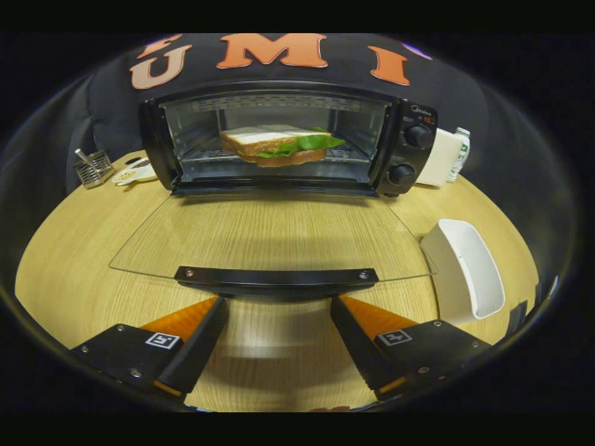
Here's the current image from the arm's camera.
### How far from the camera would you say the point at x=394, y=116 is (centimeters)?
18.4 cm

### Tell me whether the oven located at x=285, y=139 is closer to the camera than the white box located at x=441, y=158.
yep

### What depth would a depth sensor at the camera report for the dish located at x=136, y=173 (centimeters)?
34.8 cm

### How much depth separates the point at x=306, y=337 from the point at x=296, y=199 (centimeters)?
14.6 cm

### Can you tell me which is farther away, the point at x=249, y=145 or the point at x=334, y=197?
the point at x=334, y=197

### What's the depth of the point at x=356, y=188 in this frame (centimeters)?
26.8 cm

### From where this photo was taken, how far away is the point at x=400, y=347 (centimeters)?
6.5 cm

